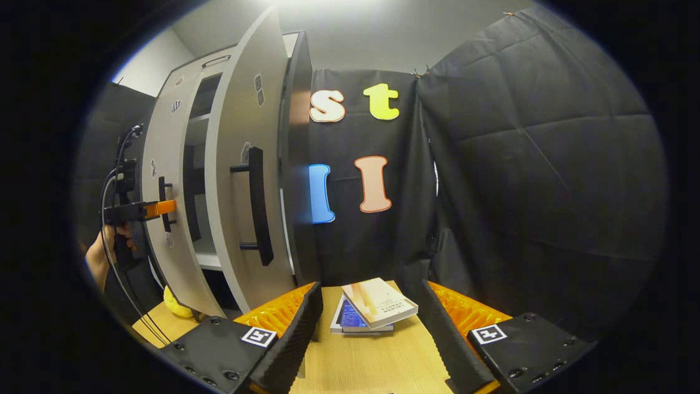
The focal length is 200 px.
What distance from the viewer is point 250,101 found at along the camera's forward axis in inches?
8.42

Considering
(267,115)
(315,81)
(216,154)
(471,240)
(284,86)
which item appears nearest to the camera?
(216,154)

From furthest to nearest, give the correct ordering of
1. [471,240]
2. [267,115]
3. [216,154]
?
[471,240] > [267,115] > [216,154]

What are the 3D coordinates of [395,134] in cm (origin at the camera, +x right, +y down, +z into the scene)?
(22.8, -36.9, 96.0)

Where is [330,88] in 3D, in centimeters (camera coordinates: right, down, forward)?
(-12.0, -66.5, 92.5)

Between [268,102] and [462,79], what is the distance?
72.8 centimetres

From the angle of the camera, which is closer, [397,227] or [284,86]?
[284,86]

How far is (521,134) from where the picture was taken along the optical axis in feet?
1.187

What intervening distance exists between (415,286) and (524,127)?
0.975 meters

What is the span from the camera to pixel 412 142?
964 mm

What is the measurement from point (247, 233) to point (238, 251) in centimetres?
3.7

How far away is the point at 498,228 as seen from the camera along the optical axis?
0.522m

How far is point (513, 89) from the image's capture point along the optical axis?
0.339 meters

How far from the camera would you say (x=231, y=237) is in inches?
6.87

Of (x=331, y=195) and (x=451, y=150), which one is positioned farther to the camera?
(x=331, y=195)

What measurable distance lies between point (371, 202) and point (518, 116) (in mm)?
751

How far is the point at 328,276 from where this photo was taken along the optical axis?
0.935m

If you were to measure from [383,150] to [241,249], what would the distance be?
87.8 cm

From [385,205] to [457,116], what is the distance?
1.895ft

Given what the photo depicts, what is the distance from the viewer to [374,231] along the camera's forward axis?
37.67 inches

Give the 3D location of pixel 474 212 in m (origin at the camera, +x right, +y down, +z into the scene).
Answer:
(0.476, 0.067, 0.657)

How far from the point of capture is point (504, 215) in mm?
486

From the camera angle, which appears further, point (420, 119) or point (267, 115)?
point (420, 119)
